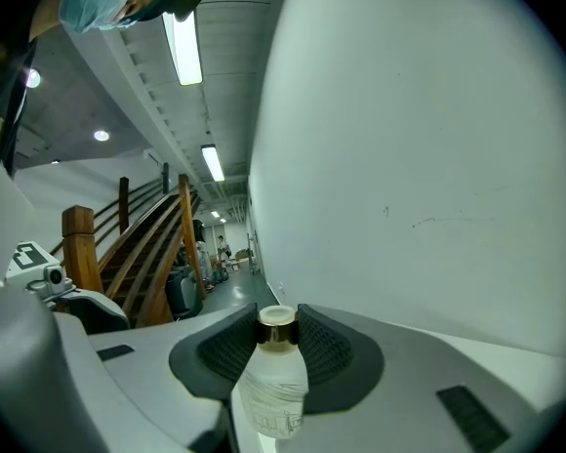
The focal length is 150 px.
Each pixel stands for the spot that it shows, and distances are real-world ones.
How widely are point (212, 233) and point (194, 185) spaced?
67.90 inches

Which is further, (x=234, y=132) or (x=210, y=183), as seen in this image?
(x=210, y=183)

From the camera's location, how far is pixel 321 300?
25.28 inches

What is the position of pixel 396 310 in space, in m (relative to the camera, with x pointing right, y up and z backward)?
(0.260, -0.190, -0.261)

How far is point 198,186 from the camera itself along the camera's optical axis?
11.037ft

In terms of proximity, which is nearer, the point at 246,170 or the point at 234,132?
the point at 234,132

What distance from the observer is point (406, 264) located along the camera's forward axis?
0.798 feet

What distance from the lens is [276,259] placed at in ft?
5.21

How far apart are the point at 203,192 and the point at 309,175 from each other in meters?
4.04

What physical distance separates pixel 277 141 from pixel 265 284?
9.255 ft

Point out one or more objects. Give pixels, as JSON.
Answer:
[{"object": "small bottle", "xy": [275, 391]}]

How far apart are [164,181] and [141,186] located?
156.7 cm

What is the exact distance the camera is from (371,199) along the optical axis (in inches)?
12.53

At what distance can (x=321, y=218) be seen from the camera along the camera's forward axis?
1.850 feet

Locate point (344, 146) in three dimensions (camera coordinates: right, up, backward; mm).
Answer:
(173, 220, -366)

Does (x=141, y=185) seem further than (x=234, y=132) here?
Yes

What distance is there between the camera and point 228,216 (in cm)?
460.3

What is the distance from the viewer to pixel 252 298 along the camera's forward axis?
2.38m
